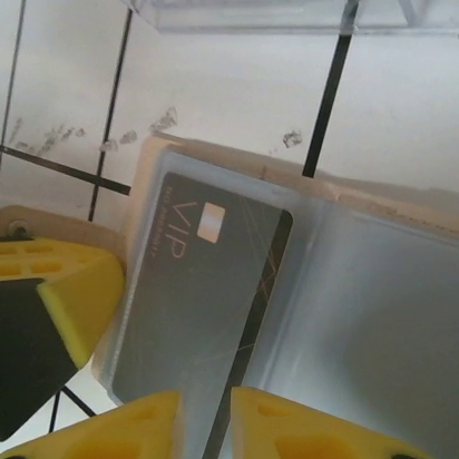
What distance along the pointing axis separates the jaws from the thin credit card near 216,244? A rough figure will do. 5 cm
